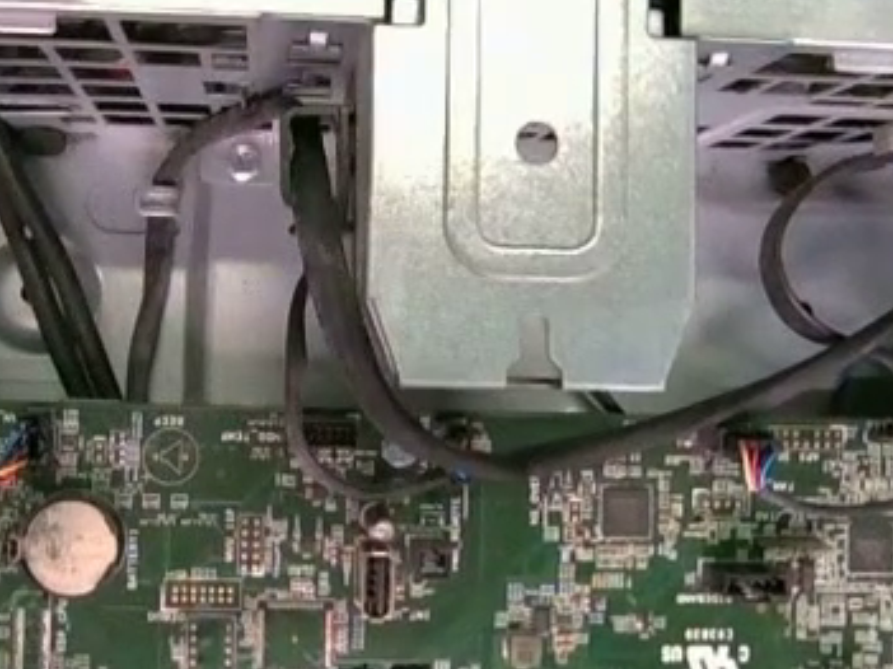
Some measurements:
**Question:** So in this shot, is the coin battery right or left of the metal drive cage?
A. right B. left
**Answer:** B

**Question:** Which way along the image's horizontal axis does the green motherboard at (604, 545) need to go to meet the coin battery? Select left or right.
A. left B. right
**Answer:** A

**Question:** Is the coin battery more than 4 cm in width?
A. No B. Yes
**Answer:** A

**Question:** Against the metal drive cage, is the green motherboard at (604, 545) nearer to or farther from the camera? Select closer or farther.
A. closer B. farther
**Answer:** B

